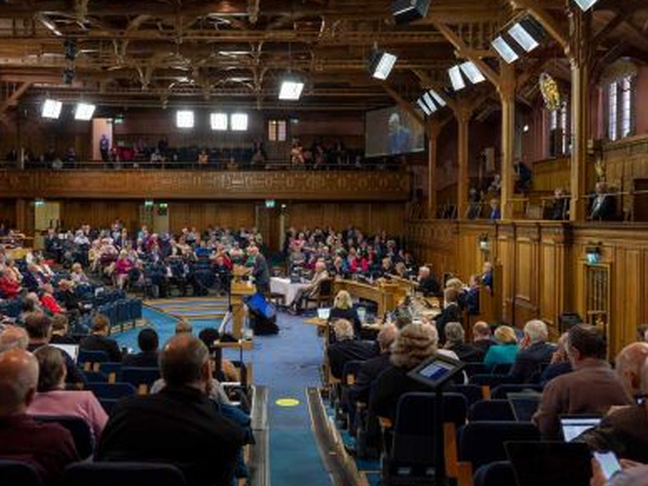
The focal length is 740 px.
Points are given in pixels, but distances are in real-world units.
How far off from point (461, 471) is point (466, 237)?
643 inches

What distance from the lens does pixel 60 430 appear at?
3307 millimetres

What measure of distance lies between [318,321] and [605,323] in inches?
175

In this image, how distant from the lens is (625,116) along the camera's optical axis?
18641 mm

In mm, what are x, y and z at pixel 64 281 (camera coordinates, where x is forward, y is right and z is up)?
(15207, -5447, -808)

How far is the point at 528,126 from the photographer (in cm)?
2447

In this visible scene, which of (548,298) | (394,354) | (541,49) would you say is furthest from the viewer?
(541,49)

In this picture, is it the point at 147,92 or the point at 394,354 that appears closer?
the point at 394,354

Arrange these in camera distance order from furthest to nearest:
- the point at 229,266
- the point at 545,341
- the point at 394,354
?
1. the point at 229,266
2. the point at 545,341
3. the point at 394,354

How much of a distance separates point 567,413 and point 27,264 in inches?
613

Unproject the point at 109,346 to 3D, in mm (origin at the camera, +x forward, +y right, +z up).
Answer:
(8731, -2570, -1241)

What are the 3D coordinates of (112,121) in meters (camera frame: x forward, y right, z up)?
(31.38, -9.13, 5.27)

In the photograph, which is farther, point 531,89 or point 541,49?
point 531,89

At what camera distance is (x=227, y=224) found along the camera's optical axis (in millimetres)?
30435

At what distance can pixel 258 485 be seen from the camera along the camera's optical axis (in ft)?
21.0

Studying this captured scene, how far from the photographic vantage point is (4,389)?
313cm

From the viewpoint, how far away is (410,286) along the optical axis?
16741 mm

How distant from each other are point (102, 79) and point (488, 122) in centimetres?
1409

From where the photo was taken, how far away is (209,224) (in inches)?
1197

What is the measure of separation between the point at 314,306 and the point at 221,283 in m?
3.37

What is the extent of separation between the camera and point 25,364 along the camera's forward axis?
3.15 metres

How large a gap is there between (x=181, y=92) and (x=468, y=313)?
1676 centimetres

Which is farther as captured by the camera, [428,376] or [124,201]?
[124,201]
